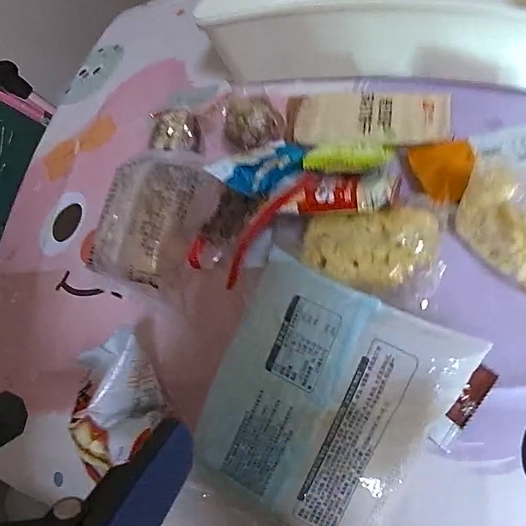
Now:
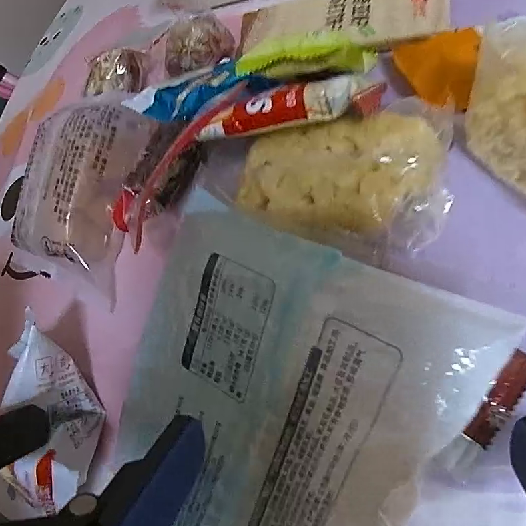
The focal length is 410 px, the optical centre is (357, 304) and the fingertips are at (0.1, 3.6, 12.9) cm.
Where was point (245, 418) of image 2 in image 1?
[313, 403]
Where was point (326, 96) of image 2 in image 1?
[371, 196]
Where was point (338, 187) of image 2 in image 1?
[374, 257]
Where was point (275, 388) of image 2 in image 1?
[337, 382]
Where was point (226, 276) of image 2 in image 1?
[306, 310]
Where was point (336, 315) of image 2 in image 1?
[379, 337]
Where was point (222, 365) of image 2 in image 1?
[298, 368]
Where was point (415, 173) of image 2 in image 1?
[423, 251]
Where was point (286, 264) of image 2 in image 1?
[347, 305]
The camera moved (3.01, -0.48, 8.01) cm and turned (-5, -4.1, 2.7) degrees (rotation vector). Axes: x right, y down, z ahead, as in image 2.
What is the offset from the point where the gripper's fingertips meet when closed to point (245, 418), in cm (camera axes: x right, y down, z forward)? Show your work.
Same point in image 1: (313, 403)
Lens distortion: small
Without the rotation = (313, 403) rotated by (5, 4.1, -2.7) degrees = (347, 367)
Shift in x = 347 - 245 = 102 px
Pixels from centre = 347 - 357 = -10 px
Depth = (focal length * move right - pixels from centre * move ahead) / shift = (410 * 3.01 - (-10) * 8.01) / 102 = (1234.1 - (-80.1)) / 102 = 1314.2 / 102 = 12.9 cm
Right of the camera: about -3.7 cm
Down from the camera: about 3.7 cm
Offset = (right, down, depth) - fingertips = (-3.7, 3.7, 12.9) - (0.1, 3.6, 12.9) = (-3.8, 0.1, 0.0) cm
Would closing now pinch that exact spot? maybe
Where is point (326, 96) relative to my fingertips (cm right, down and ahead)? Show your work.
Same point in image 1: (371, 196)
Lens distortion: noticeable, but triangulation still works here
Without the rotation = (371, 196) rotated by (5, 4.1, -2.7) degrees = (395, 155)
Shift in x = 395 - 326 = 69 px
Pixels from centre = 395 - 357 = 38 px
Depth = (focal length * move right - pixels from centre * move ahead) / shift = (410 * 3.01 - 38 * 8.01) / 69 = (1234.1 - 304.38) / 69 = 929.72 / 69 = 13.5 cm
Right of the camera: about -1.1 cm
Down from the camera: about -7.6 cm
Offset = (right, down, depth) - fingertips = (-1.1, -7.6, 13.5) - (0.1, 3.6, 12.9) = (-1.2, -11.2, 0.6) cm
Would closing now pinch that exact spot? no
